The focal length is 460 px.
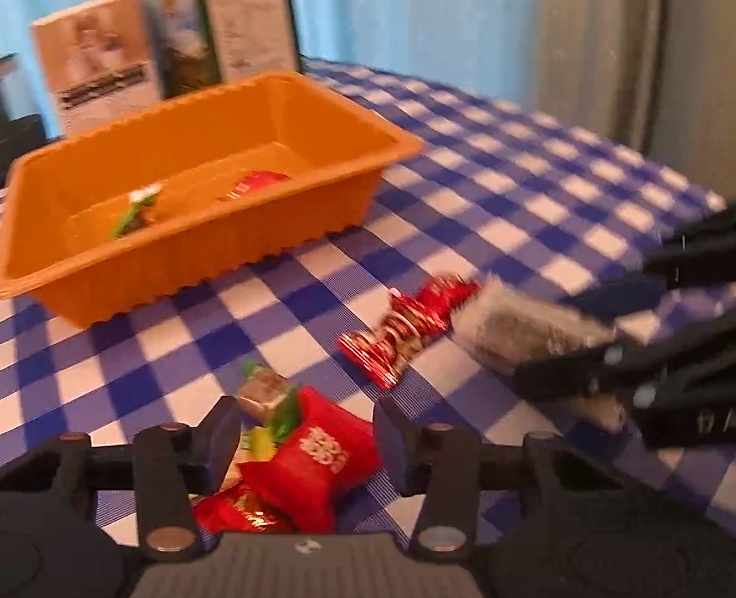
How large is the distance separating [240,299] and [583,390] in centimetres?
19.6

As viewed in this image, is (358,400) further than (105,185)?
No

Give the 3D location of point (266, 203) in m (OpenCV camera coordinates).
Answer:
(-0.057, -0.054, 0.254)

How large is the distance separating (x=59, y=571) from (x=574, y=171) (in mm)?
435

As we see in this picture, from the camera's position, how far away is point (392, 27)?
82.4cm

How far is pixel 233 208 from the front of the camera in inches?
9.15

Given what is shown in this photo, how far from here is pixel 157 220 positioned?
33.2 cm

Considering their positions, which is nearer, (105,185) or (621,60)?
(105,185)

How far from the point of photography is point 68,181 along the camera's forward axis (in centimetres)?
33.2

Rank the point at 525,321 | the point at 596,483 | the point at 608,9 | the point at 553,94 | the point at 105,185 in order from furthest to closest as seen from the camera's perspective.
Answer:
the point at 553,94 > the point at 608,9 > the point at 105,185 > the point at 525,321 > the point at 596,483

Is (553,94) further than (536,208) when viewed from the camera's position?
Yes

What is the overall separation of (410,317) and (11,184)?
0.31 meters

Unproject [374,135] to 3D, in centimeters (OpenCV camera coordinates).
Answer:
(0.6, -11.2, 30.6)

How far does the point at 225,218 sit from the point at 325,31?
0.75m

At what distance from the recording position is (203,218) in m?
0.23

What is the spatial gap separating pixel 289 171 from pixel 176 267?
6.34 inches

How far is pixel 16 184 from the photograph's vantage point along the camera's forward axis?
0.880ft

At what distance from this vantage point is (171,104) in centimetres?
35.6

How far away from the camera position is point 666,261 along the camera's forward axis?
0.17 m

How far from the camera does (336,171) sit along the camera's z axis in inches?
10.11

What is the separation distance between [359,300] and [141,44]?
1.408 ft

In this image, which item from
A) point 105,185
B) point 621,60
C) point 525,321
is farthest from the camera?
point 621,60

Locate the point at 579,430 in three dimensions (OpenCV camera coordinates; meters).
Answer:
(0.101, 0.061, 0.195)
